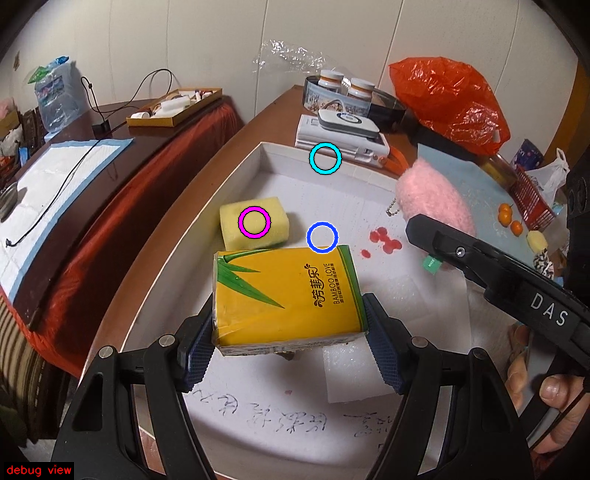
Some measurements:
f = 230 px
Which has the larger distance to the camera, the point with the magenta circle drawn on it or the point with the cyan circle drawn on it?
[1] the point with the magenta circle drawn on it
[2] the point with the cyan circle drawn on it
2
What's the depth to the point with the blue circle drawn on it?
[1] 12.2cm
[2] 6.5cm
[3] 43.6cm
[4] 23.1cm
4
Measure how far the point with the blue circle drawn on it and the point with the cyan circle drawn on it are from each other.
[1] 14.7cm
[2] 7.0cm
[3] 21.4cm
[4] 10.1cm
4
